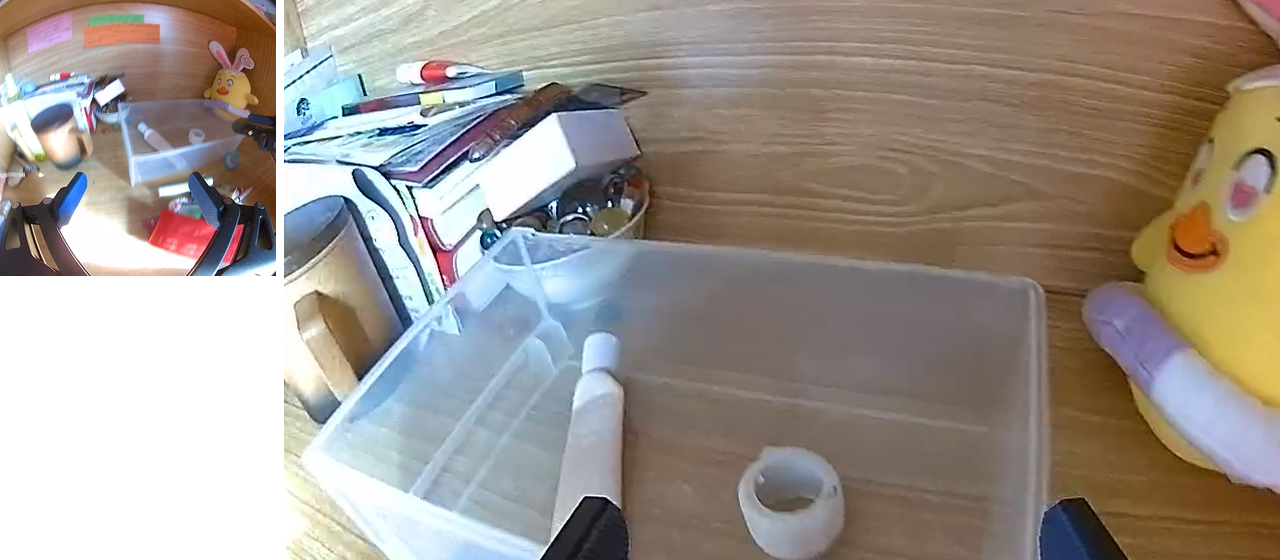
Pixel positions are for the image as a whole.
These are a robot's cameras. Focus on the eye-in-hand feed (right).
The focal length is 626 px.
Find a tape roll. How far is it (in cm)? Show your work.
Pixel: (792, 502)
Edges: (740, 507), (844, 502)
Size in the image = sqrt((844 - 740)^2 + (507 - 502)^2) = 104 px
True size ≈ 3.8 cm
Depth = focal length * true size / size in the image = 626 * 3.8 / 104 = 22.9 cm
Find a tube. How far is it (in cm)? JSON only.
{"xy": [595, 425], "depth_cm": 26.4}
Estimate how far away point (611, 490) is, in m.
0.240
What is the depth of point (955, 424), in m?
0.280
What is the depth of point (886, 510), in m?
0.247
